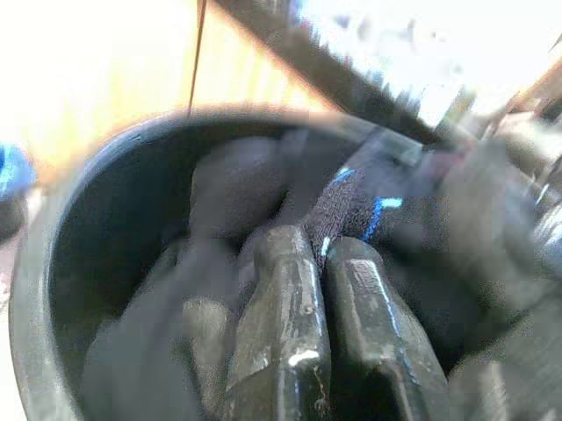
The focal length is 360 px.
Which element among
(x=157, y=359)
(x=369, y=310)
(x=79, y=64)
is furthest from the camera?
(x=79, y=64)

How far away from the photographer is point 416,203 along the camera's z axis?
0.373ft

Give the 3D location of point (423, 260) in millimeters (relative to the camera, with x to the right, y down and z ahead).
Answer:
(44, 17, 112)

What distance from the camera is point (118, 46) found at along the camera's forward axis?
0.922m

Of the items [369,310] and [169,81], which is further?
[169,81]

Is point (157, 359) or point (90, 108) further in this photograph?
point (90, 108)

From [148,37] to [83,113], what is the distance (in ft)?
0.929

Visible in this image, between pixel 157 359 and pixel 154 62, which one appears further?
pixel 154 62

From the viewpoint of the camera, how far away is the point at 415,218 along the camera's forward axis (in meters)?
0.113

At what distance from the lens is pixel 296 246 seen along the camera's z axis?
7.7cm

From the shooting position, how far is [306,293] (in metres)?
0.064

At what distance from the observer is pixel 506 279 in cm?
9.7

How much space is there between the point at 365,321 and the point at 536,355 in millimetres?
57

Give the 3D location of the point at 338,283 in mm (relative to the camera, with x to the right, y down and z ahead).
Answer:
(10, 15, 70)

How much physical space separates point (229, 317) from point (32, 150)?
3.793 feet

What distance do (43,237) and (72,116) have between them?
3.387 ft

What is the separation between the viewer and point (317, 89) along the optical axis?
0.773 metres

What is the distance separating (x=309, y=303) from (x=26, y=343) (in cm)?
8.8

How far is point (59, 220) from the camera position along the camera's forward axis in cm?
13.4

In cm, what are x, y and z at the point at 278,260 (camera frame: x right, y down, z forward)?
(-0.1, 1.1, 7.2)

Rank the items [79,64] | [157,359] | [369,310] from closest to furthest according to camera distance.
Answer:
[369,310] → [157,359] → [79,64]

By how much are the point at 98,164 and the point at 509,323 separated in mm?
173

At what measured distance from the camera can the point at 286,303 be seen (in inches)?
2.42
